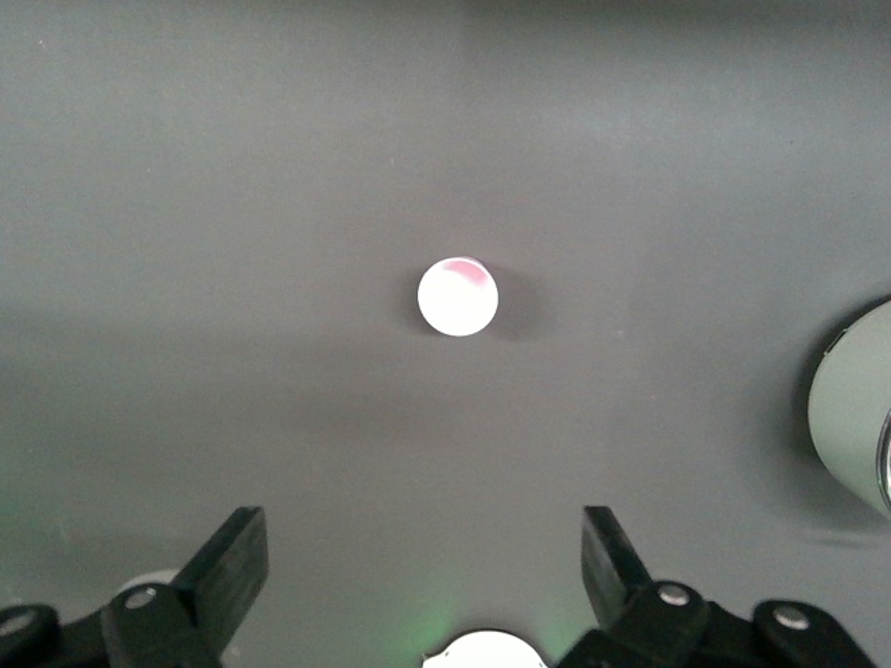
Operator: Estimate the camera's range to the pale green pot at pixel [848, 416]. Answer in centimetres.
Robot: 51.1 centimetres.
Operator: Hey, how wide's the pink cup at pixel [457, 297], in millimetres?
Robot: 84 millimetres.
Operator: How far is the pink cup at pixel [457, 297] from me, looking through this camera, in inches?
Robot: 22.1 inches.
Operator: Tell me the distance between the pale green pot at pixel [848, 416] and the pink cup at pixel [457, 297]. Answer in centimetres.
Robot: 39.5 centimetres.
